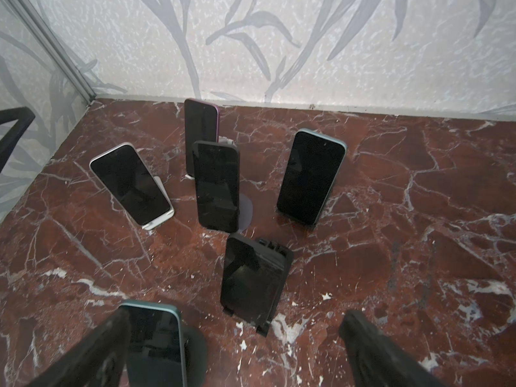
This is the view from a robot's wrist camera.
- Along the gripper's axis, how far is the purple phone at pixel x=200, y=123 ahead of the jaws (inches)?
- 13.3 in
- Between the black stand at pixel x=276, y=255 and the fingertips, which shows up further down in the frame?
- the fingertips
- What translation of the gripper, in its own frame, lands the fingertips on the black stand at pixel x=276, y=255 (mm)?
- right by 49 mm / down by 69 mm / forward by 117 mm
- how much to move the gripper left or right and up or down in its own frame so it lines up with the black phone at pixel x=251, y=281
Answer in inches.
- right by 1.0 in / down by 4.7 in
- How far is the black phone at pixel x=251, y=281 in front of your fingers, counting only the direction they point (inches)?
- 5.2 in
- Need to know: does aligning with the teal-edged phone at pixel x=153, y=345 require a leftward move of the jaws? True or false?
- true
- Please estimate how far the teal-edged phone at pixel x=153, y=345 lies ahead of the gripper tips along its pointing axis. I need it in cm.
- 8.0 cm
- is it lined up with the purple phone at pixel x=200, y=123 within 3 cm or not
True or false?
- false
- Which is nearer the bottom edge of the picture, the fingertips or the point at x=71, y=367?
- the point at x=71, y=367
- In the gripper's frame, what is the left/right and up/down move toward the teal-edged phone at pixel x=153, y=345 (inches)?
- left by 3.2 in / down by 6.0 in
